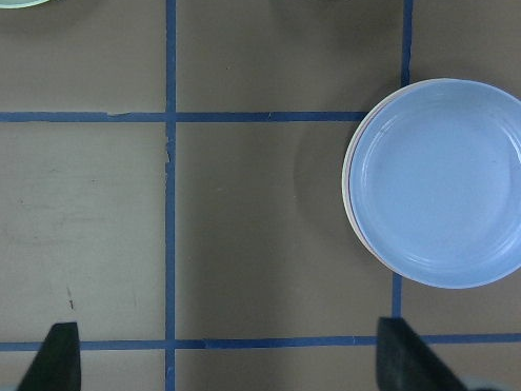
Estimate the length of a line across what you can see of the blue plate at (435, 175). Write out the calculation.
Physical size ≈ 20.5 cm
Opposite edges: (434, 80), (434, 285)
Apparent size = 285 - 80 = 205 px
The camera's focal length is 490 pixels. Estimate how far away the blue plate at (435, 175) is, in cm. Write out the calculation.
Distance = focal length × physical size / apparent size = 490 × 20.5 / 205 = 49.0 cm
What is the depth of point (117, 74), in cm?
49.7
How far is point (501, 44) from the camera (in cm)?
50.2
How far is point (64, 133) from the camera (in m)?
0.502
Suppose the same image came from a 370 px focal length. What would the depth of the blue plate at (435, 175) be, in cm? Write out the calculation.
Distance = focal length × physical size / apparent size = 370 × 20.5 / 205 = 37.0 cm
